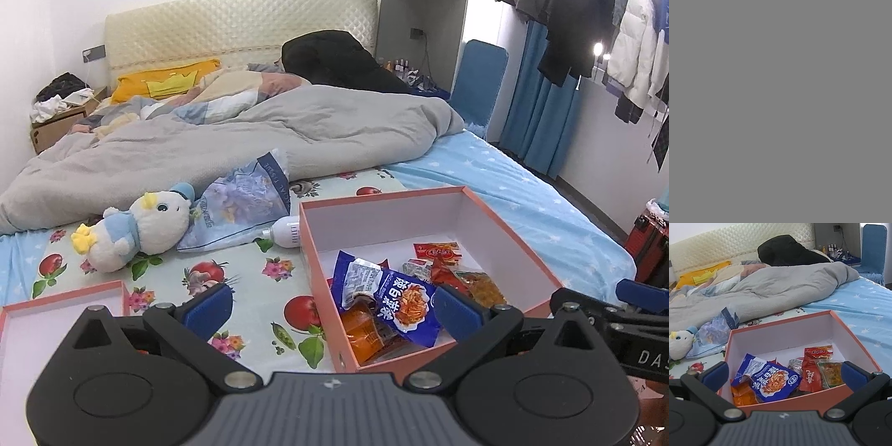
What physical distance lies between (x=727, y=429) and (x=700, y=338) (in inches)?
26.80

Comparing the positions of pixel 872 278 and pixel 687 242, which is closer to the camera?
pixel 872 278

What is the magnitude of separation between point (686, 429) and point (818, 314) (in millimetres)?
546

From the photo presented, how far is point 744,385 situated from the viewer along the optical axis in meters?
0.426

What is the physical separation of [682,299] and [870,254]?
6.120 feet

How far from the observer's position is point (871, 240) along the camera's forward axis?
4.915ft

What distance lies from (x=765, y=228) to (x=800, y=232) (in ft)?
1.438

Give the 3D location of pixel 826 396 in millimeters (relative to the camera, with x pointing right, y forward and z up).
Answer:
(84, 303, -116)

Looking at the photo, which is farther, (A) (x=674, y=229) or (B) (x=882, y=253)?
(A) (x=674, y=229)

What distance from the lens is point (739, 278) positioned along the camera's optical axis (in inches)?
44.89

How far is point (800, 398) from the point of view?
29.8 cm

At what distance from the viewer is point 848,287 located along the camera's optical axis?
97.3cm

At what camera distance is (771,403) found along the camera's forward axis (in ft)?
0.971

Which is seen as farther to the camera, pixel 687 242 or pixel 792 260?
pixel 687 242

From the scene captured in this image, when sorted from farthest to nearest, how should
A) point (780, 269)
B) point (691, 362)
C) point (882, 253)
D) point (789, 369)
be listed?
point (882, 253), point (780, 269), point (691, 362), point (789, 369)

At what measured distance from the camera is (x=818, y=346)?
23.38 inches

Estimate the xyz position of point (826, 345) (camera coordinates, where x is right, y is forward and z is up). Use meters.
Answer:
(0.157, 0.590, -0.040)

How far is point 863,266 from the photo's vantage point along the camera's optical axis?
173.4cm

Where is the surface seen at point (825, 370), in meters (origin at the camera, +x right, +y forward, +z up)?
(0.116, 0.443, -0.096)

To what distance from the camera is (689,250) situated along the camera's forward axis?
1723mm

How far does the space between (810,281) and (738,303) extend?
39.1 centimetres

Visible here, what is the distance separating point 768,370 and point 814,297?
0.537 m

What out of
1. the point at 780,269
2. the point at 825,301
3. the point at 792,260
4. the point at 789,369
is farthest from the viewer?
the point at 792,260
